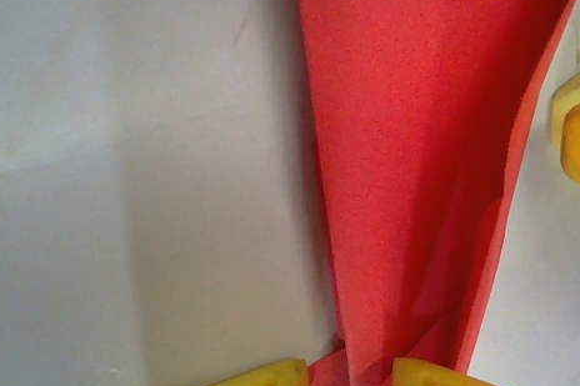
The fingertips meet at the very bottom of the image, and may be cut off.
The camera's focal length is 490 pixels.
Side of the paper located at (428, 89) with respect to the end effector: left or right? right
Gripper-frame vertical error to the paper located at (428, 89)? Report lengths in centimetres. 5.2 cm up
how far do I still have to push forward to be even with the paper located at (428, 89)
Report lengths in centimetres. 1.9 cm
